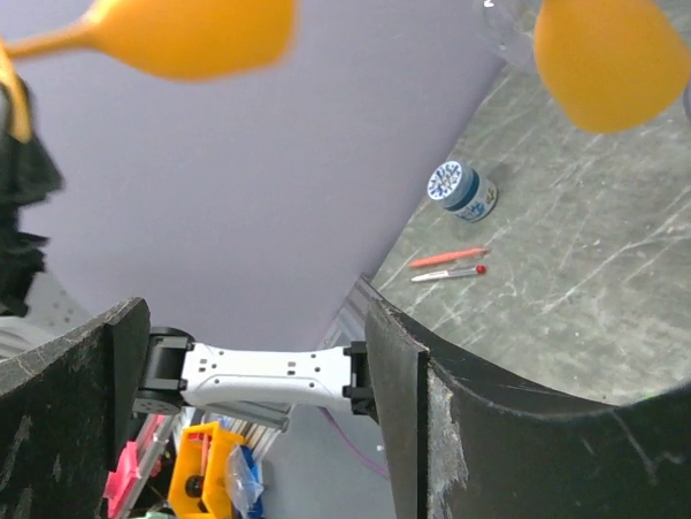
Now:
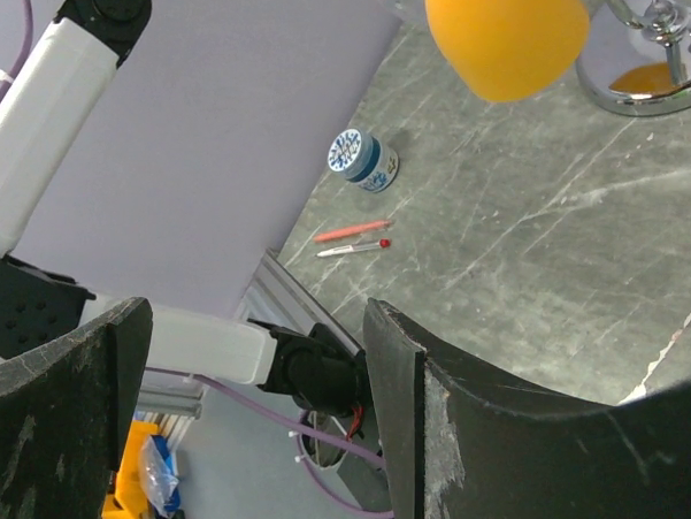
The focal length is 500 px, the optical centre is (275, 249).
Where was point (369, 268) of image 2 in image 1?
[464, 293]
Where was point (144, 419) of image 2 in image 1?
[231, 429]
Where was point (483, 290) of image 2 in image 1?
[582, 315]
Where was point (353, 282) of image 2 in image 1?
[447, 306]
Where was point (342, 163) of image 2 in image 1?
[441, 193]
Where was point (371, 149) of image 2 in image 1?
[471, 179]
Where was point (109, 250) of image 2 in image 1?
[219, 263]
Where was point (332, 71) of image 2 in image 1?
[434, 109]
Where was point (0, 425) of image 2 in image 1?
on the gripper
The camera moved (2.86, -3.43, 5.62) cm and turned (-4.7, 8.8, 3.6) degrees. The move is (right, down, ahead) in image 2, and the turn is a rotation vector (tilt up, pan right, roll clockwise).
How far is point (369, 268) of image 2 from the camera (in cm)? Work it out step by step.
Match in image 1: (464, 293)
Lens distortion: small
Corrected for the turn = (464, 293) rotated by (4.7, -8.8, -3.6) degrees = (381, 242)
Shift in y = 242 - 268 = -26 px
Pixels from centre = 242 - 249 = -7 px
Depth = (focal length · move down - pixels from centre · move ahead) / shift = (500 · (-3.43) - (-7) · 5.62) / (-26) = (-1715 - (-39.34)) / (-26) = -1675.66 / (-26) = 64.4 cm
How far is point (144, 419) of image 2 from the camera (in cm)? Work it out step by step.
Match in image 1: (231, 429)
Lens distortion: small
Corrected for the turn = (231, 429) rotated by (4.7, -8.8, -3.6) degrees = (164, 392)
Shift in y = 392 - 419 = -27 px
Pixels from centre = 392 - 249 = 143 px
Depth = (focal length · move down - pixels from centre · move ahead) / shift = (500 · (-3.43) - 143 · 5.62) / (-27) = (-1715 - 803.66) / (-27) = -2518.66 / (-27) = 93.3 cm
